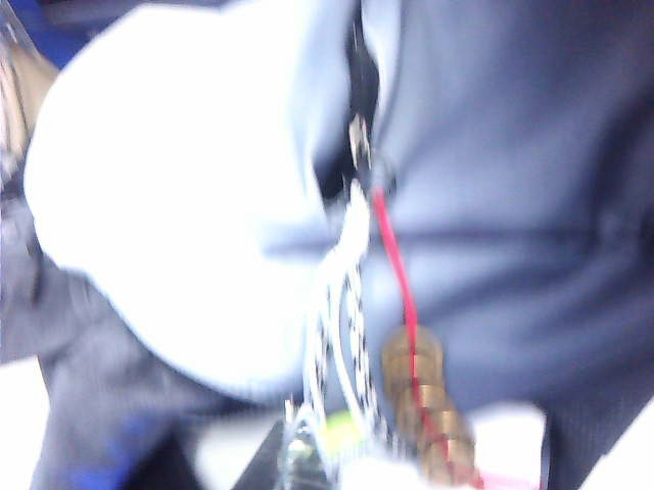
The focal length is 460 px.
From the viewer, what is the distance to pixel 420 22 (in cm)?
23.4

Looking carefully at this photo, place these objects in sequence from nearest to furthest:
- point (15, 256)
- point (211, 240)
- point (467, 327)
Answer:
1. point (467, 327)
2. point (211, 240)
3. point (15, 256)

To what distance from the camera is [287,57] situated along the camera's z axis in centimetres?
25.0

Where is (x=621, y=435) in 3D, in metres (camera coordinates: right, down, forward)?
(0.116, 0.077, 0.186)

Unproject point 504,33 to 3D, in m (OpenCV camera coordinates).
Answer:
(0.079, -0.098, 0.216)

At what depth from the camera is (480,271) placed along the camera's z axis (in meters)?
0.182

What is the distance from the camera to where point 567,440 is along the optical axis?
0.636 ft

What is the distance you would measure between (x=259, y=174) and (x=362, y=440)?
0.124m

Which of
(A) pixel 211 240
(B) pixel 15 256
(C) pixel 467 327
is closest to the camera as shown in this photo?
(C) pixel 467 327

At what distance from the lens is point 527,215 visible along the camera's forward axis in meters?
0.181

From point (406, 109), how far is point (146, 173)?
0.462 feet

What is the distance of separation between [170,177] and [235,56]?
9.0 cm

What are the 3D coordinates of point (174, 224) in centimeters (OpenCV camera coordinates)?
(-8.1, -1.0, 23.6)

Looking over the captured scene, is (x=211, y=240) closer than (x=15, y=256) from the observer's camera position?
Yes

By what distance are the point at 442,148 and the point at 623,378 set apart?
0.116m

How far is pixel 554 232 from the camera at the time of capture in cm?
17.9

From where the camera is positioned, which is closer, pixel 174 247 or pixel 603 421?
pixel 603 421

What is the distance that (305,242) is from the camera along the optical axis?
0.200m

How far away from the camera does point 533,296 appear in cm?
17.9

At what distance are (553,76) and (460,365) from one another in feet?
0.414

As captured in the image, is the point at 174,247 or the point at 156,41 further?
the point at 156,41

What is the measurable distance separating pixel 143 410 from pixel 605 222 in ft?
0.685

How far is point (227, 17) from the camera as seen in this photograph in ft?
1.083
